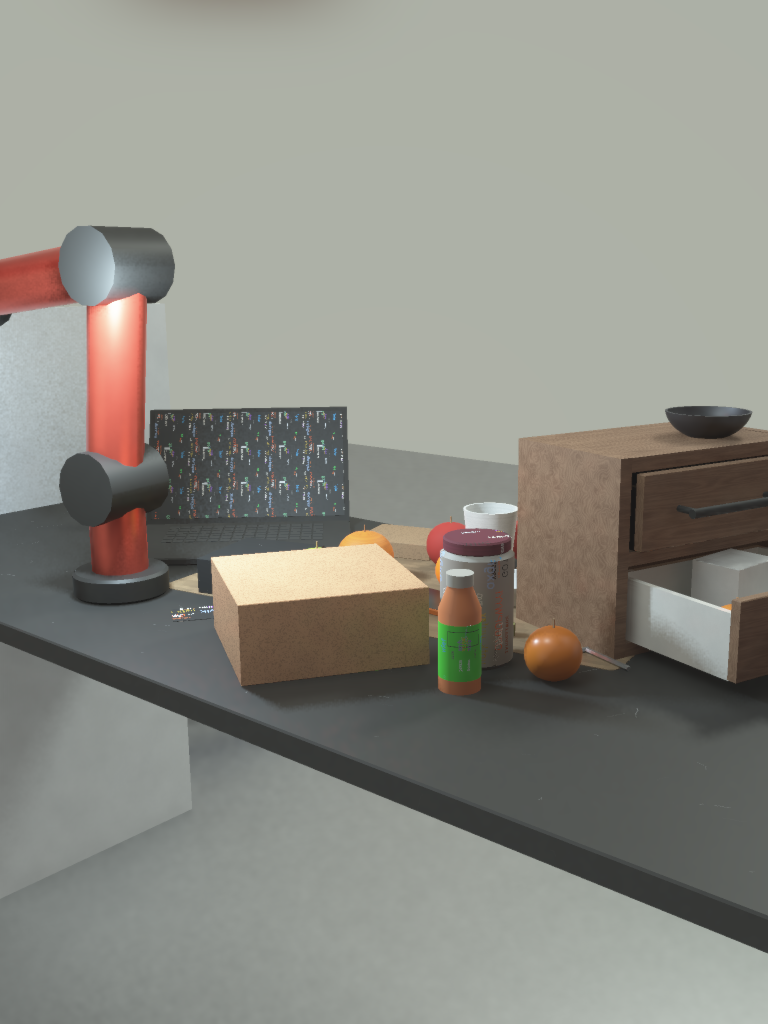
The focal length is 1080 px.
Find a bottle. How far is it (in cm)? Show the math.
Location: (459, 635)
Endpoints: (460, 569), (460, 694)
Size in pixels = 694 - 569 = 125 px
True size ≈ 13.4 cm
Distance = focal length * true size / size in pixels = 1080 * 13.4 / 125 = 115.8 cm
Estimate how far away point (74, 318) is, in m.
2.12
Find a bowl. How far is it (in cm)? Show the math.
Location: (708, 423)
Endpoints: (670, 422), (746, 422)
Size in pixels = 746 - 670 = 76 px
True size ≈ 8.9 cm
Distance = focal length * true size / size in pixels = 1080 * 8.9 / 76 = 126.5 cm
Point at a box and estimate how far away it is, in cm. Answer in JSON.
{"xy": [318, 613], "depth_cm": 119.0}
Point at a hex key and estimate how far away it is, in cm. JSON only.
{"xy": [606, 658], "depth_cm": 124.1}
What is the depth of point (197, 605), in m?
1.48
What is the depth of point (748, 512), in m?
1.30
